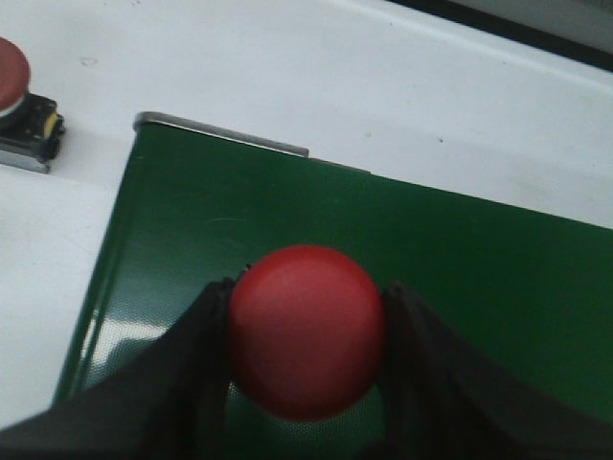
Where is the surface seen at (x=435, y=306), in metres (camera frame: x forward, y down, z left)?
(0.219, 0.045, -0.060)

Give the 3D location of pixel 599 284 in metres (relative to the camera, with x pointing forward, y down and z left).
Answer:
(0.245, 0.039, -0.151)

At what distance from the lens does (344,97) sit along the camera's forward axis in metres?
0.324

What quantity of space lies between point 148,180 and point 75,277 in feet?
0.277

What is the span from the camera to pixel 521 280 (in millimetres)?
234

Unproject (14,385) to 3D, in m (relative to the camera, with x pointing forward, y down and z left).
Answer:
(0.227, 0.085, 0.140)

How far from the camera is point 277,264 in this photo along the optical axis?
0.114 m

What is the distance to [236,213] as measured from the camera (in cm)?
20.8

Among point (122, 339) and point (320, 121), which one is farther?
point (320, 121)

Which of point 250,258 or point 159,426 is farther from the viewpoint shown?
point 250,258

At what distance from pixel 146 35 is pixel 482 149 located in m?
0.241

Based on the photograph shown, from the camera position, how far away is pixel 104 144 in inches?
10.75

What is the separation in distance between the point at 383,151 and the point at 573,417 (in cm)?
26.1

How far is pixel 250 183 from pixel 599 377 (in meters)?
0.191

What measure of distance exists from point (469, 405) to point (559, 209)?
0.313m

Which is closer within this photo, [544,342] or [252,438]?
[252,438]

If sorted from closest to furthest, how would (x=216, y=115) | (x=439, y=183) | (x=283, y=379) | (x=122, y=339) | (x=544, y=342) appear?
(x=283, y=379), (x=122, y=339), (x=544, y=342), (x=216, y=115), (x=439, y=183)

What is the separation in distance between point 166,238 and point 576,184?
30.3 centimetres

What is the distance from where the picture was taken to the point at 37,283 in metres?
0.243

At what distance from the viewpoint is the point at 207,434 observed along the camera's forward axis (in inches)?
3.65

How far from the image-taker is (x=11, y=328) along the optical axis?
0.768ft

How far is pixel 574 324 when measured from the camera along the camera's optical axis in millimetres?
234

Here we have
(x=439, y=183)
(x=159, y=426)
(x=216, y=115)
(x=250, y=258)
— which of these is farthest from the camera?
(x=439, y=183)
